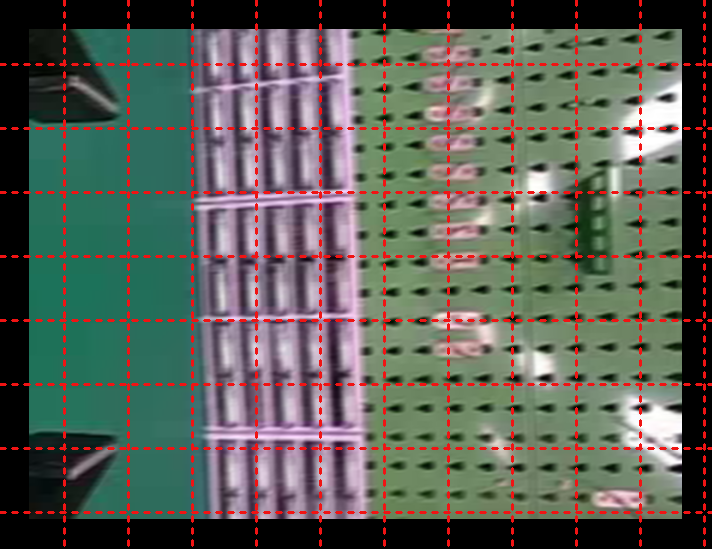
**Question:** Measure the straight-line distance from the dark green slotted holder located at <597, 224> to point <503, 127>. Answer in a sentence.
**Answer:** The distance separating the dark green slotted holder located at <597, 224> and point <503, 127> is roughly 21.1 centimetres.

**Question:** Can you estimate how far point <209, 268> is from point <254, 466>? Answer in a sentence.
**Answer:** The distance of point <254, 466> from point <209, 268> is about 29.2 centimetres.

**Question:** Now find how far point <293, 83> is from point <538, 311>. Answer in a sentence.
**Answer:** The estimated distance from point <293, 83> to point <538, 311> is 53.0 centimetres.

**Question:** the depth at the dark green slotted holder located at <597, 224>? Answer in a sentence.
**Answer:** Along the camera's viewing axis, the dark green slotted holder located at <597, 224> is 71.4 centimetres out.

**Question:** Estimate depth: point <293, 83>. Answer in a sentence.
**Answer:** Point <293, 83> sits 62.6 centimetres from the camera.

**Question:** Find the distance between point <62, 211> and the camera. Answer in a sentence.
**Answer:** The range from the camera to point <62, 211> is 35.6 centimetres.

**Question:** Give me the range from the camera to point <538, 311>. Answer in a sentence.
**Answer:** Seen from the camera, point <538, 311> lies at a depth of 74.9 centimetres.

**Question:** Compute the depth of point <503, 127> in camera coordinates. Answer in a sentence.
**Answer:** Judging by eye, point <503, 127> is 70.0 centimetres from the camera.

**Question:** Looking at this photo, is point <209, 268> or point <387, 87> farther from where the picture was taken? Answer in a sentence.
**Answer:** From the camera's viewpoint, the farther of point <209, 268> and point <387, 87> is point <387, 87>.

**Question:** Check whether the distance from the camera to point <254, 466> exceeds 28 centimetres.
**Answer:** Yes

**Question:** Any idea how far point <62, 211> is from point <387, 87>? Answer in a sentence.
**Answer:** The straight-line distance between point <62, 211> and point <387, 87> is 53.2 centimetres.

